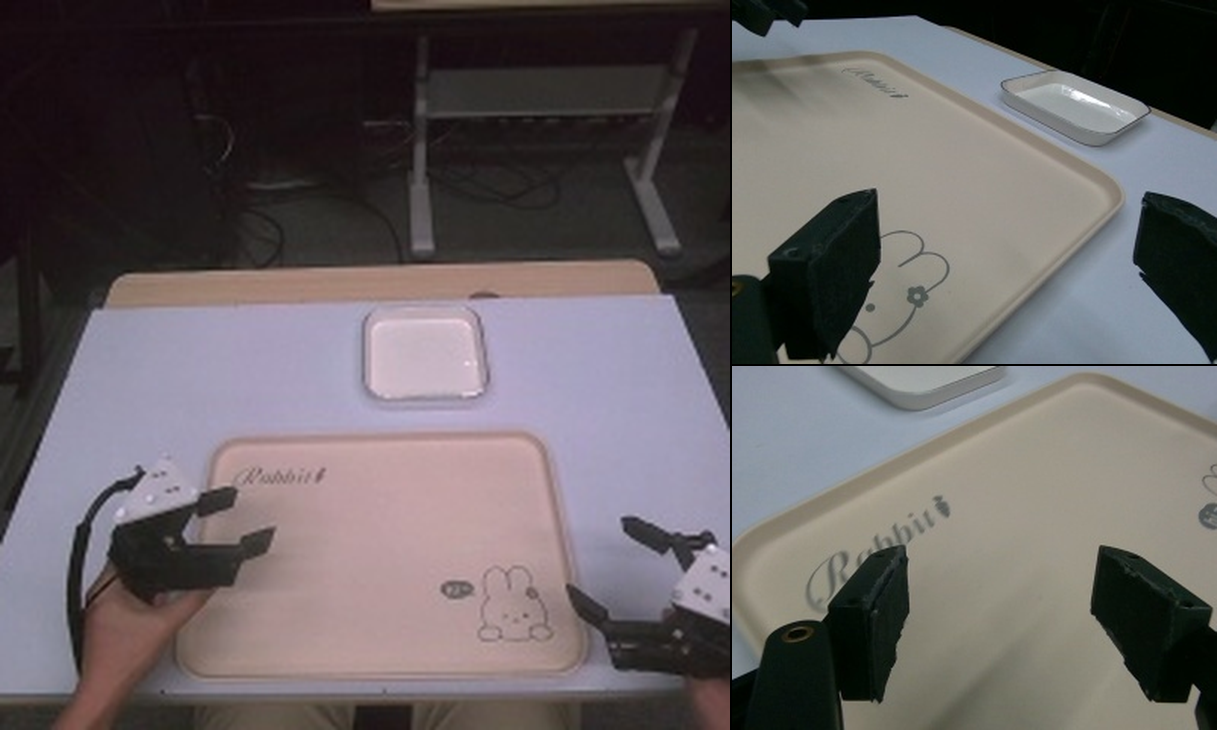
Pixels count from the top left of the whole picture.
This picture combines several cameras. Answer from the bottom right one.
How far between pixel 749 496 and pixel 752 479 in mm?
19

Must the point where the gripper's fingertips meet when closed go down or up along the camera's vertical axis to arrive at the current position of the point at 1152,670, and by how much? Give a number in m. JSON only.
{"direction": "down", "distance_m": 0.020}

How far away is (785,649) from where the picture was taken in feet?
0.20

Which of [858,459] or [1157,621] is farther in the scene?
[858,459]

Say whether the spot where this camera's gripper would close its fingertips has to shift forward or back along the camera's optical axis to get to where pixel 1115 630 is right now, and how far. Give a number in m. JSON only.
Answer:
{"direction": "back", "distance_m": 0.025}

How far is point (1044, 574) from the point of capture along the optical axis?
19.9 cm

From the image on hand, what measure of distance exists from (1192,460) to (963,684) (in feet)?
0.88

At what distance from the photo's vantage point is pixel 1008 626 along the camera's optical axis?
177 mm

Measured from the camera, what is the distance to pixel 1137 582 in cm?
8.1

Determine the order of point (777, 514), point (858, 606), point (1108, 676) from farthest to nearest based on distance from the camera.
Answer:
point (777, 514) → point (1108, 676) → point (858, 606)

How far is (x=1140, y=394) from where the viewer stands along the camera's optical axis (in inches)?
12.98

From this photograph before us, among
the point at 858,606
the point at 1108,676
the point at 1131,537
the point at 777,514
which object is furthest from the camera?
the point at 1131,537

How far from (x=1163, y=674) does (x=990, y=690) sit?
0.10 meters

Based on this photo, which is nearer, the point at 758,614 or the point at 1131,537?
the point at 758,614

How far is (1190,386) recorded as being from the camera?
0.38m

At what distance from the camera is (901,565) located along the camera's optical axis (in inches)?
3.58

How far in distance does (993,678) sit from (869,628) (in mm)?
107

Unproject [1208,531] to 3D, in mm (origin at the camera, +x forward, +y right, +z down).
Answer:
(232, 166, -11)

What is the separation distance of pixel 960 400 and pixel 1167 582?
0.954 ft

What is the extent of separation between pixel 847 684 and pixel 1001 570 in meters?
0.14

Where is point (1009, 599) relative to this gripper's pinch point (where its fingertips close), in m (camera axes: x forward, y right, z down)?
(0.073, 0.011, 0.021)

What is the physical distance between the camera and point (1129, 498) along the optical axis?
24.6 cm

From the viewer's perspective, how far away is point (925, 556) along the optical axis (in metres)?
0.20

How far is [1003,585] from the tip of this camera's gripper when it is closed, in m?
0.08

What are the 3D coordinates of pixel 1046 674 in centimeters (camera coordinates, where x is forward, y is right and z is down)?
(16.3, 3.6, 6.3)

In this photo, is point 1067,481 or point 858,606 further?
point 1067,481

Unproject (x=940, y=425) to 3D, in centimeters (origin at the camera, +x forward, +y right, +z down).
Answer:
(29.0, -3.0, -10.8)
